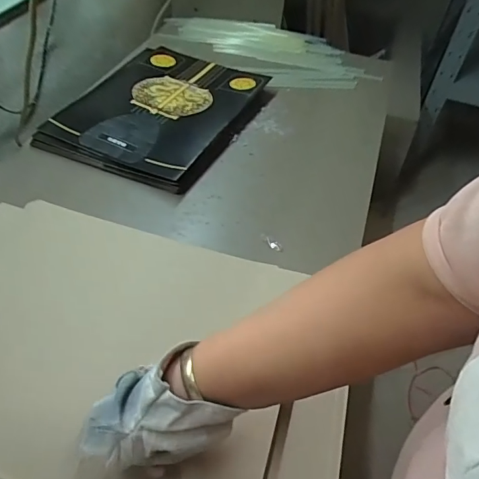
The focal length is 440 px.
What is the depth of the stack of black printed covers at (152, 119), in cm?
83.1
